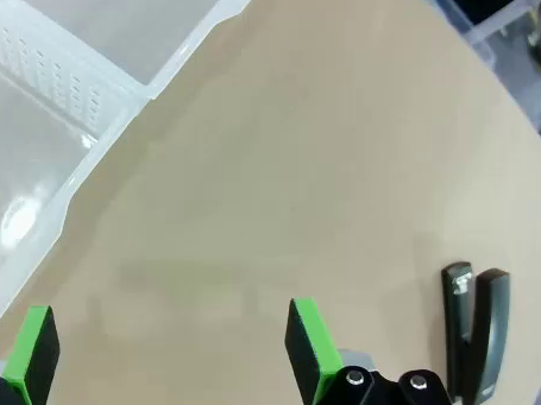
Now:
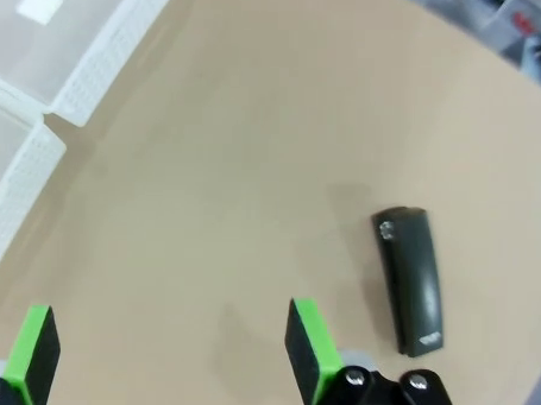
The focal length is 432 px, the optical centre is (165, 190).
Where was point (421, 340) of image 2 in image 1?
[483, 392]
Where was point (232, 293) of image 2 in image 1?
hidden
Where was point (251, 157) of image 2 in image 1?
[345, 195]
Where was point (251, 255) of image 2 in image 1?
[339, 312]
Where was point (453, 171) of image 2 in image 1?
[498, 230]
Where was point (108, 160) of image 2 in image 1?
[171, 175]
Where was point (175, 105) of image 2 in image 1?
[263, 114]
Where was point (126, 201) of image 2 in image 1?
[196, 236]
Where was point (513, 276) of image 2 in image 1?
[524, 326]
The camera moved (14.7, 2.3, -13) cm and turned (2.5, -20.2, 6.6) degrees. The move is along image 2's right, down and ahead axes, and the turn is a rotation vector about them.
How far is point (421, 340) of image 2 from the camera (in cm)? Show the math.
Same point in image 1: (483, 392)
Lens distortion: too large to triangulate
Depth ≈ 26.8 cm
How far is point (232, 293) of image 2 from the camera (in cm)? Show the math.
Same point in image 1: hidden, so can't triangulate
Depth ≈ 34.0 cm
